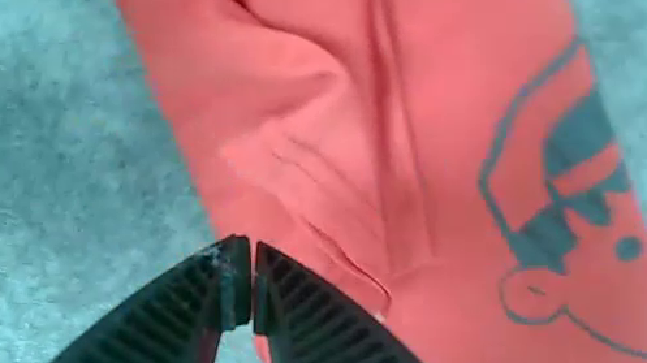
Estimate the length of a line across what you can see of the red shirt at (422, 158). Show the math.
Real size ≈ 13.0 cm
Edges: (217, 233), (595, 95)
Size in pixels = √((595 − 217)² + (233 − 95)²) = 402 px
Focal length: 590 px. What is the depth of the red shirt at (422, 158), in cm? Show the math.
Distance from the camera = focal length × real size ÷ size in pixels = 590 × 13.0 ÷ 402 = 19.1 cm
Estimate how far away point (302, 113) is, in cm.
16.9
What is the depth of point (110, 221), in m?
0.206
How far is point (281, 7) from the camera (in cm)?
16.1
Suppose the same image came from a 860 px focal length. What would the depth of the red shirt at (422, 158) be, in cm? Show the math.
Distance from the camera = focal length × real size ÷ size in pixels = 860 × 13.0 ÷ 402 = 27.8 cm
